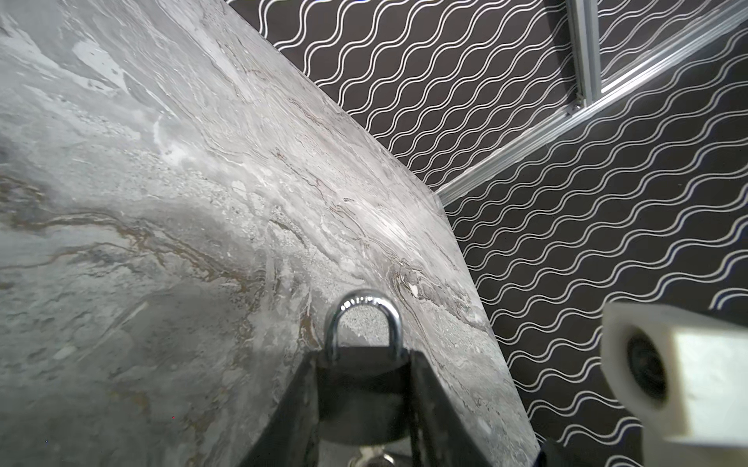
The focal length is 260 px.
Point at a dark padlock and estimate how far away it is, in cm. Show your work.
Position in the image: (362, 375)
Edges: (317, 368), (410, 367)
Span in pixels = sqrt((410 - 317)^2 + (368 - 367)^2) = 93 px
Physical span: about 3.0 cm
Distance = focal length * physical span / span in pixels = 260 * 3.0 / 93 = 8.4 cm
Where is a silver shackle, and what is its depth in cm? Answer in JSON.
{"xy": [359, 297], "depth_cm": 8.5}
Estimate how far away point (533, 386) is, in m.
0.511
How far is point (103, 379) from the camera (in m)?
0.109
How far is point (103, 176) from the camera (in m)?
0.142
